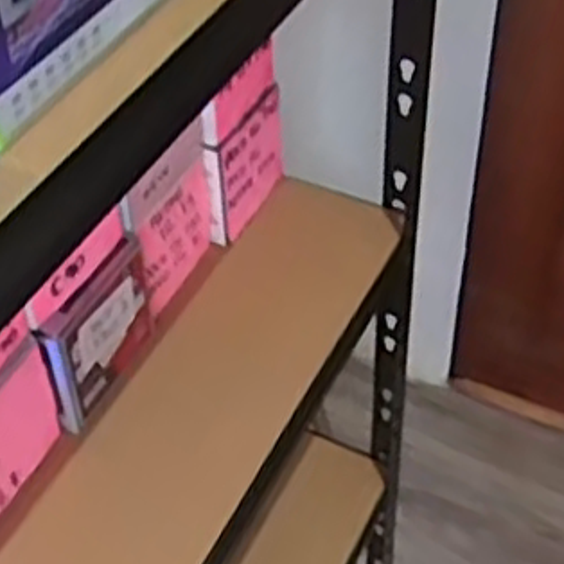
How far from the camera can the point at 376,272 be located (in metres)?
0.860

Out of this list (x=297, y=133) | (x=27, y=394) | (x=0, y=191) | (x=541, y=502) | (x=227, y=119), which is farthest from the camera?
(x=541, y=502)

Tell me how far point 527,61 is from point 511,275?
0.387m

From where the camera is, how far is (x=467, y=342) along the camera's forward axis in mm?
1661

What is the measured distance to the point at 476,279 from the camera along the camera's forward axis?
1551mm

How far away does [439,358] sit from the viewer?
167.7 cm

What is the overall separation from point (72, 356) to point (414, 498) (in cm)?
105.7

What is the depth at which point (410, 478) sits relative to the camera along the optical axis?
164.3cm

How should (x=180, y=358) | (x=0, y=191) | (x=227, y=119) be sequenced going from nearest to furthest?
1. (x=0, y=191)
2. (x=227, y=119)
3. (x=180, y=358)

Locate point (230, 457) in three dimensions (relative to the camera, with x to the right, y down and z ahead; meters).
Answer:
(-0.040, 0.134, 0.842)

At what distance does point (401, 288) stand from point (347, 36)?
41.1cm

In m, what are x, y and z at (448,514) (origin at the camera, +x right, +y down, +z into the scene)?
(0.245, 0.340, 1.618)

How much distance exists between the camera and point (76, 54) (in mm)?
380

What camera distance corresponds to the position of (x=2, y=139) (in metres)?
0.355

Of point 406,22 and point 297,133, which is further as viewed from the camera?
point 297,133

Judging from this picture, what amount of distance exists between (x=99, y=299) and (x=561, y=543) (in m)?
1.110

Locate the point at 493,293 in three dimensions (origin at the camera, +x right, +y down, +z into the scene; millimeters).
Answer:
(307, 16, 1558)

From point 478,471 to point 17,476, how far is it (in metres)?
1.105

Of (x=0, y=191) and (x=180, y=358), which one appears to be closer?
(x=0, y=191)

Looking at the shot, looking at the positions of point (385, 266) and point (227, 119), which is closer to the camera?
point (227, 119)

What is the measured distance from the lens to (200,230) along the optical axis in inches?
30.71

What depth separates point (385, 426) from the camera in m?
1.060

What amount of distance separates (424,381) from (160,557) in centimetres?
96.9
